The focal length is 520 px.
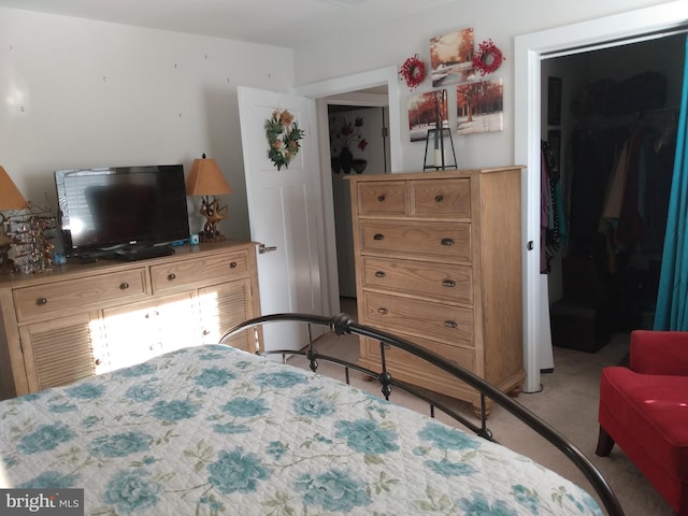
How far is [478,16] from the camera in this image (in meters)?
3.08

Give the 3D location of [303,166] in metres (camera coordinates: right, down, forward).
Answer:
(-0.32, -0.72, 4.09)

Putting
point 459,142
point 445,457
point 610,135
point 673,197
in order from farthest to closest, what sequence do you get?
point 610,135, point 459,142, point 673,197, point 445,457

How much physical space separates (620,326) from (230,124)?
134 inches

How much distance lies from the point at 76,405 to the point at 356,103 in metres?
3.65

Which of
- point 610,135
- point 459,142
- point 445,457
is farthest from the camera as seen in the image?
point 610,135

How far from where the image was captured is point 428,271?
296 cm

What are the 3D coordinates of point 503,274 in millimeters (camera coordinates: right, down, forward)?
(898, 94, 2943)

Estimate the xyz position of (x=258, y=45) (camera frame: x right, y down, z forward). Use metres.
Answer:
(-0.65, -1.62, 4.00)

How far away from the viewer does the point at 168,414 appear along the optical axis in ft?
5.05

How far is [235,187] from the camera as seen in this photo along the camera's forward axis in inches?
157

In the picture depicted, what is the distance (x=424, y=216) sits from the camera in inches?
115

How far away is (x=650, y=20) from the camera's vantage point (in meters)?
2.53

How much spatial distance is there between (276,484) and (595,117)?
384 cm

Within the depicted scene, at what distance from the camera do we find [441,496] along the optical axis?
108 cm

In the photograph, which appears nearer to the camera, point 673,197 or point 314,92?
point 673,197

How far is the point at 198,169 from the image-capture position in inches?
137

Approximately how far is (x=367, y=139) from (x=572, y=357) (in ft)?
9.24

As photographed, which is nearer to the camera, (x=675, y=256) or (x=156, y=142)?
(x=675, y=256)

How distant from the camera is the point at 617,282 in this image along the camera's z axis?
4.06m

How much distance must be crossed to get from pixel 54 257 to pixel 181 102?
134cm

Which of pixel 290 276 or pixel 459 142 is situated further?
pixel 290 276

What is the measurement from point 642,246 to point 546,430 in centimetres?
325
